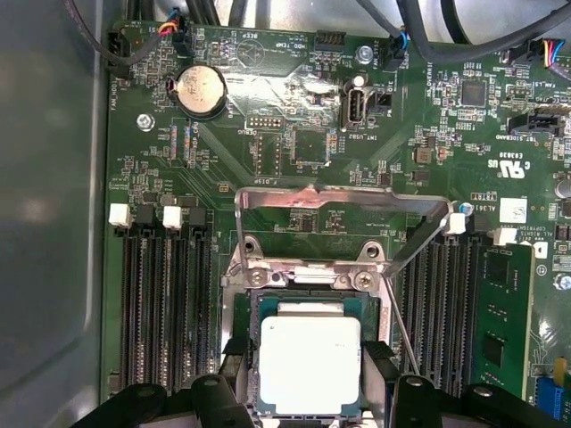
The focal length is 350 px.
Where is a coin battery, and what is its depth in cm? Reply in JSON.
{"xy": [198, 88], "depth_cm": 14.9}
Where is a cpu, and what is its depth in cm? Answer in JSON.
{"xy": [309, 366], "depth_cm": 14.7}
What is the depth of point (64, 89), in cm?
12.5
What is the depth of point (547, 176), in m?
0.17
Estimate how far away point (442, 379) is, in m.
0.16
